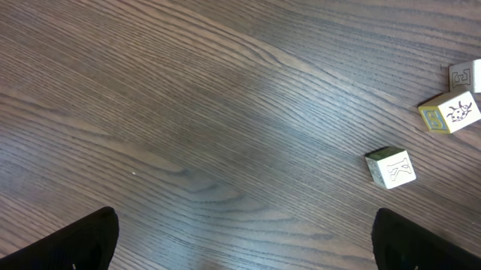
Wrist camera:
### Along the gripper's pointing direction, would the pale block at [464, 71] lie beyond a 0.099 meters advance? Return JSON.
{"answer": true}

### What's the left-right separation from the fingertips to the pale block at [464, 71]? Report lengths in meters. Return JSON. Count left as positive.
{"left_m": -0.214}

